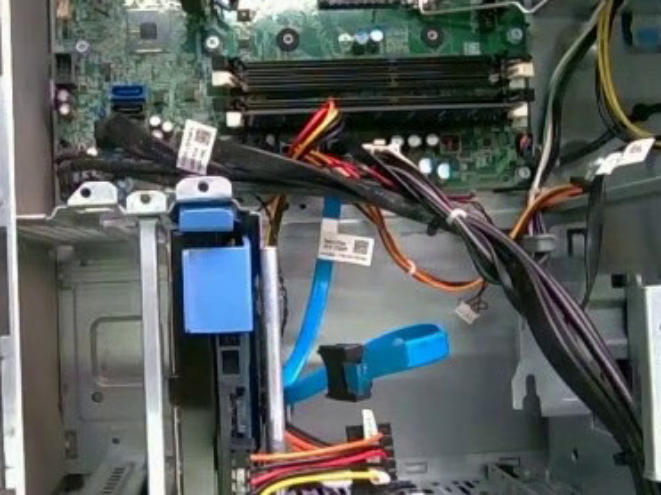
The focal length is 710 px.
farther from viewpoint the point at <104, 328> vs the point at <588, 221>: point at <104, 328>
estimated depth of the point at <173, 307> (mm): 216
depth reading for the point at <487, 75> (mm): 372
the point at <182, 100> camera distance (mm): 354
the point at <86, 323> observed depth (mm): 352
